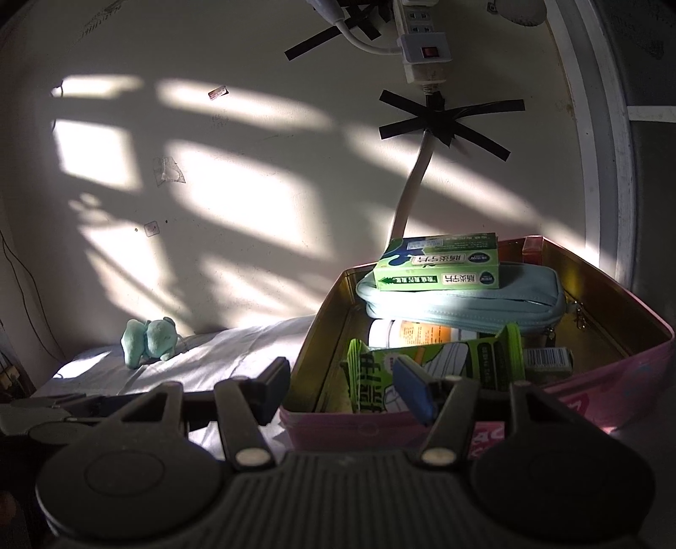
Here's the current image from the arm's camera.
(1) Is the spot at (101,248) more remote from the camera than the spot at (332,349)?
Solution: yep
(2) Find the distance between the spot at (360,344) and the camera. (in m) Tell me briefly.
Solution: The scene depth at the spot at (360,344) is 0.244 meters.
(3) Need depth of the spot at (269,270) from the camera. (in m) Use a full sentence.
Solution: The camera's distance to the spot at (269,270) comes out to 0.501 meters.
